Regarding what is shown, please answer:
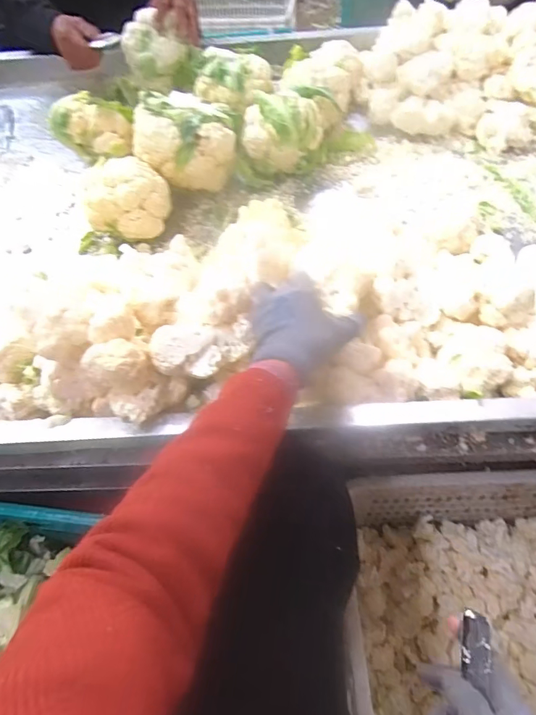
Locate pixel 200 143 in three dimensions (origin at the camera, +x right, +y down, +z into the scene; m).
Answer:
(-0.115, -0.365, 0.752)

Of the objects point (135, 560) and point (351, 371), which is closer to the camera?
point (135, 560)

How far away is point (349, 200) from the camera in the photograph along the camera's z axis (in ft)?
2.683

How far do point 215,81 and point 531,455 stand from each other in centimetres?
87.8

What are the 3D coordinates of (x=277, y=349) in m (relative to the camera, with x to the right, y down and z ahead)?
(0.009, -0.008, 0.433)

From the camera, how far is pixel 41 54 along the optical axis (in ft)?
3.604

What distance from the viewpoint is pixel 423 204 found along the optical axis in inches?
31.22

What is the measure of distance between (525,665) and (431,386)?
46.5cm

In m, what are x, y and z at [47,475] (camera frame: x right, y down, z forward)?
(-0.348, 0.187, 0.697)

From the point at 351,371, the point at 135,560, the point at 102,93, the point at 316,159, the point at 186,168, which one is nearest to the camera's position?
the point at 135,560

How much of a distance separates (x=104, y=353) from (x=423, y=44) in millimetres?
1016

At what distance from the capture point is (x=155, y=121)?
0.727m

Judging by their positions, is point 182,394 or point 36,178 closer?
point 182,394

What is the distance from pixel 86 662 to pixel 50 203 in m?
0.880

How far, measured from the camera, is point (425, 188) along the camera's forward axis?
2.698 feet

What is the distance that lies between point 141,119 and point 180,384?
1.712 ft

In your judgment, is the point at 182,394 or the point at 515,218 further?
the point at 515,218

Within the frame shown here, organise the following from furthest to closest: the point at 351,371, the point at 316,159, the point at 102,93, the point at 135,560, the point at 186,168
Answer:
the point at 102,93 → the point at 316,159 → the point at 186,168 → the point at 351,371 → the point at 135,560

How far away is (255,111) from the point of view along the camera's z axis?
78.7cm

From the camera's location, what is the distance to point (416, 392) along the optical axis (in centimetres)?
51.8

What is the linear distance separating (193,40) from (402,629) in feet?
4.157

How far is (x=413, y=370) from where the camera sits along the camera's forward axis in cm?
52.1

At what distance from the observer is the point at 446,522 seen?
2.549 ft
